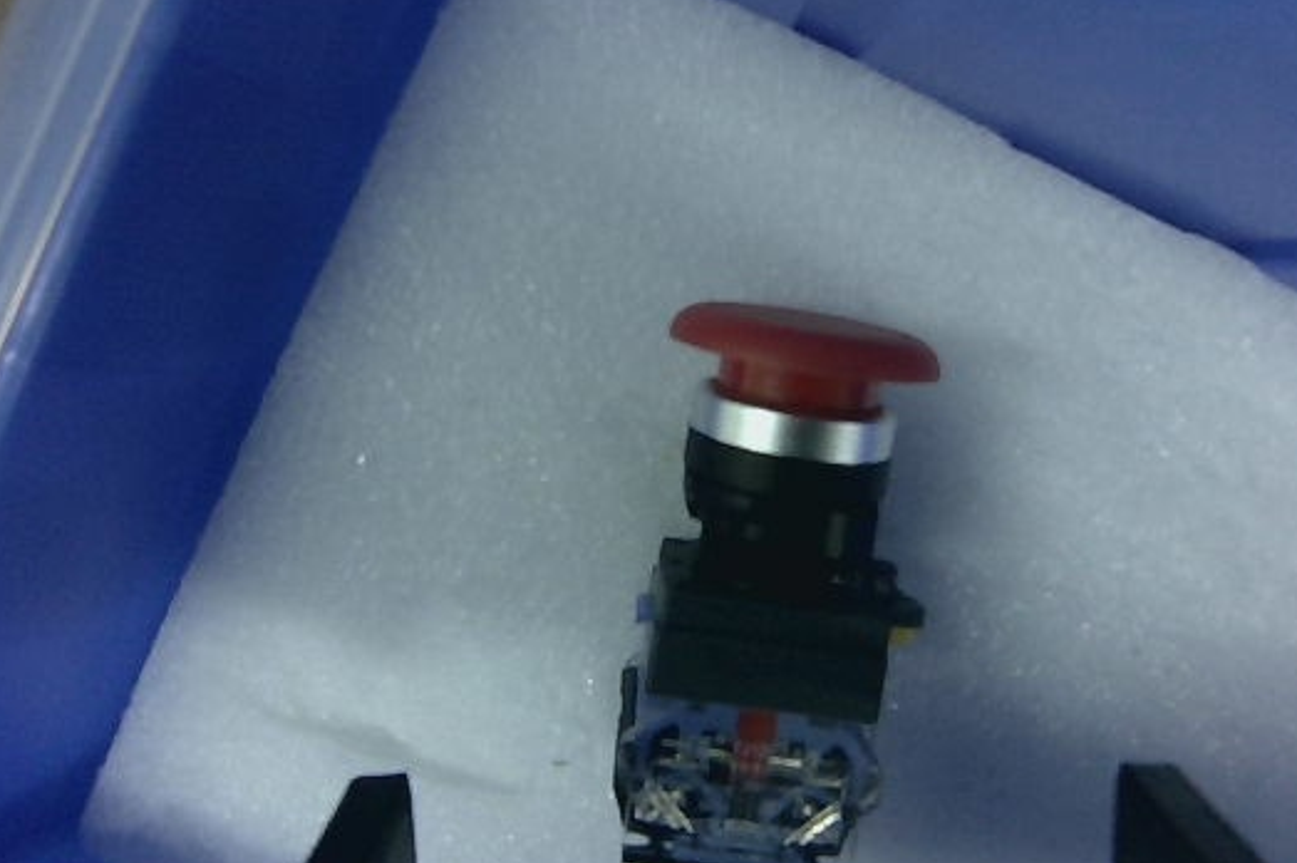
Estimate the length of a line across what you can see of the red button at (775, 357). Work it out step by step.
Physical size ≈ 3.1 cm
Edge pixels: (688, 343), (915, 381)
Size in the image = sqrt((915 - 688)^2 + (381 - 343)^2) = 230 px
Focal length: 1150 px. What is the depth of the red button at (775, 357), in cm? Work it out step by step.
Depth = focal length * physical size / size in the image = 1150 * 3.1 / 230 = 15.5 cm
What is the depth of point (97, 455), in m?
0.162
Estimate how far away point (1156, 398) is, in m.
0.183
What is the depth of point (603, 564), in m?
0.186
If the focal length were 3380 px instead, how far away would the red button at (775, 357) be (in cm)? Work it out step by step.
Depth = focal length * physical size / size in the image = 3380 * 3.1 / 230 = 45.6 cm
